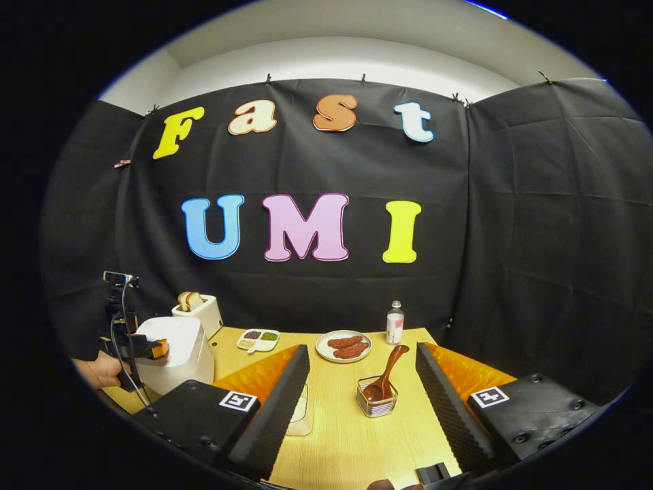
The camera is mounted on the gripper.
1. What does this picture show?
A fisheye view past two black and orange gripper fingers shows a wooden table with food, containers and a bottle, in front of a black curtain with colourful letters on it.
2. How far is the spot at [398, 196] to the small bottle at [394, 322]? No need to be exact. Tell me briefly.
Just about 575mm.
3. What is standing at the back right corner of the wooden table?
A small bottle
